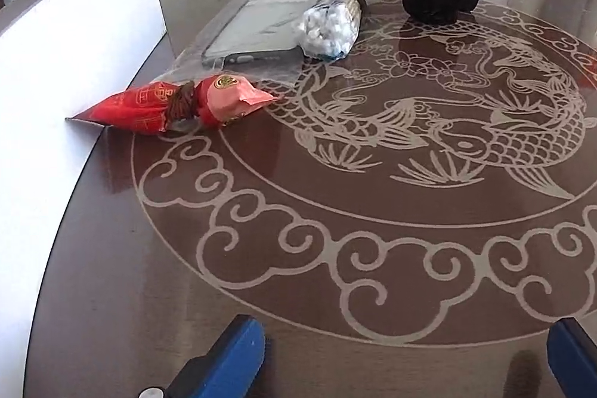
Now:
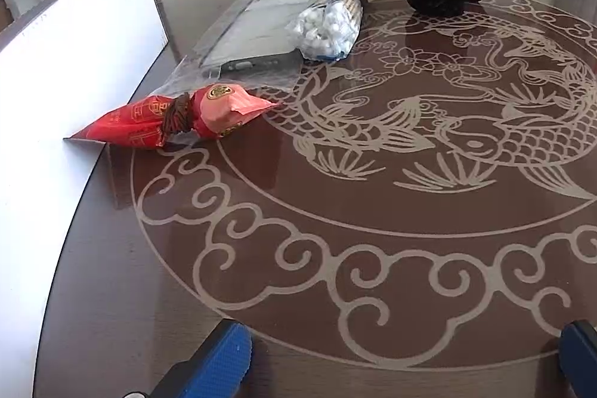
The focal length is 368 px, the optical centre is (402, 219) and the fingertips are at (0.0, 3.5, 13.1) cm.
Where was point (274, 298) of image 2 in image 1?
[277, 279]
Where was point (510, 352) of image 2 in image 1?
[498, 333]
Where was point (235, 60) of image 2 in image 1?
[238, 53]
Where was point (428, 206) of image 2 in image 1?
[421, 199]
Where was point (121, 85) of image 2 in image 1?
[121, 69]
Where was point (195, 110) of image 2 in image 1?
[200, 98]
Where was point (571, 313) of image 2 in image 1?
[552, 301]
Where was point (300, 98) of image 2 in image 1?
[301, 94]
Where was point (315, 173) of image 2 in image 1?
[316, 164]
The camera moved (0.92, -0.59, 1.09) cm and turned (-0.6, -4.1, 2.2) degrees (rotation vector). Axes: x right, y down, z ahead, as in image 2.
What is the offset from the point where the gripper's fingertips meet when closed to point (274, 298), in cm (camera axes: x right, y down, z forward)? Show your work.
Same point in image 1: (277, 279)
Lens distortion: small
With the camera's turn undone = (277, 279) rotated by (0.6, 4.1, -2.2) degrees = (308, 278)
Disparity in x = 308 - 274 = 34 px
Pixels from centre = 308 - 402 = -94 px
Depth = (focal length × move right - pixels from centre × move ahead) / disparity = (368 × 0.92 - (-94) × 1.09) / 34 = (338.56 - (-102.46)) / 34 = 441.02 / 34 = 13.0 cm
Right of the camera ≈ -4.8 cm
Down from the camera ≈ 3.0 cm
From the fingertips = (right, down, depth) - fingertips = (-4.8, 3.0, 13.0) - (0.0, 3.5, 13.1) = (-4.8, -0.5, -0.1) cm
Between the fingers? maybe
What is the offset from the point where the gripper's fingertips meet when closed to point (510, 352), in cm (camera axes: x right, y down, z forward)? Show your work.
Same point in image 1: (498, 333)
Lens distortion: too large to triangulate
Depth ≈ 11.2 cm
Right of the camera ≈ 3.6 cm
Down from the camera ≈ 4.4 cm
From the fingertips = (right, down, depth) - fingertips = (3.6, 4.4, 11.2) - (0.0, 3.5, 13.1) = (3.6, 0.9, -1.9) cm
Between the fingers? maybe
